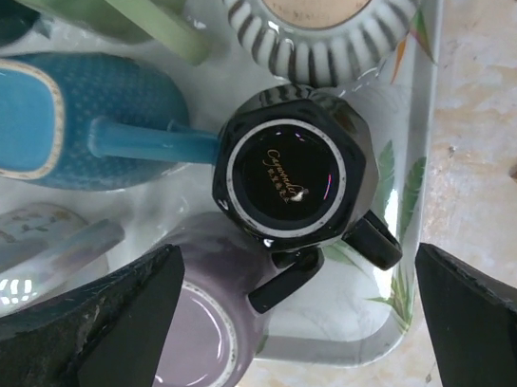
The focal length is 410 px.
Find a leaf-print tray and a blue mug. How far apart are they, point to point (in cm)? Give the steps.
Leaf-print tray: pixel (340, 322), depth ≈ 28.9 cm
Blue mug: pixel (72, 119), depth ≈ 17.9 cm
Offset across the image ≈ 17.6 cm
Depth offset = 28.9 - 17.9 = 11.0 cm
Straight-line distance = sqrt(offset across the image^2 + depth offset^2) = sqrt(17.6^2 + 11.0^2) = 20.8 cm
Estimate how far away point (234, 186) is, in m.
0.161
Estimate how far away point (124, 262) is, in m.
0.294
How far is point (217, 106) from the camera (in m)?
0.270
